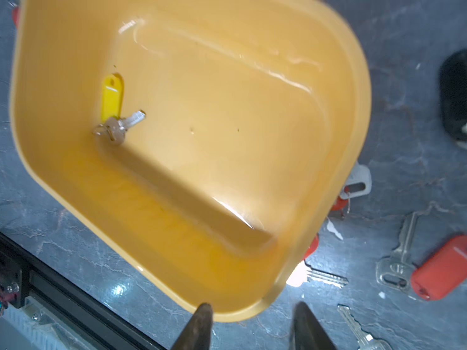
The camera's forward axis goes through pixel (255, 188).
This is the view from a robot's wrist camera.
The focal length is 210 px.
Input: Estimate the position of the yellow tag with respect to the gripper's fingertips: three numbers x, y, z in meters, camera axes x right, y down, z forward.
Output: (-0.136, -0.147, 0.110)
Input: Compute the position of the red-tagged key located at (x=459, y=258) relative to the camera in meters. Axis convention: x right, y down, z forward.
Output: (0.133, 0.043, 0.136)
